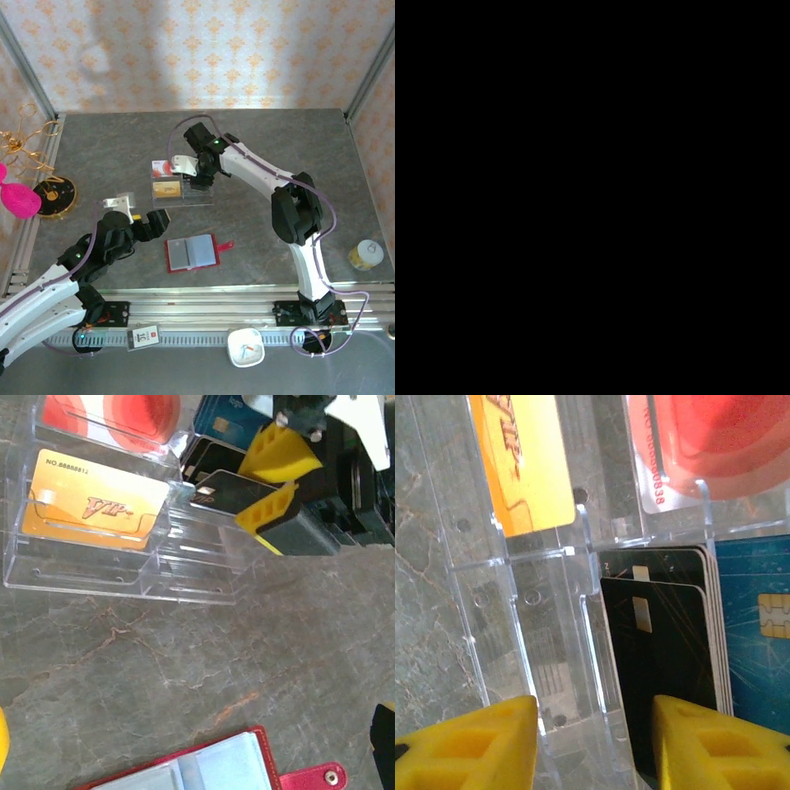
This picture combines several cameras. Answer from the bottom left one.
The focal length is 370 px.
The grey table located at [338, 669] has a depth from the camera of 15.8 inches.
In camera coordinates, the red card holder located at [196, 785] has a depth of 9.6 inches.
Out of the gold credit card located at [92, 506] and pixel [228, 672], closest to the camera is the gold credit card located at [92, 506].
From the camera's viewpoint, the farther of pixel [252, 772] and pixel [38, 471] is pixel [252, 772].
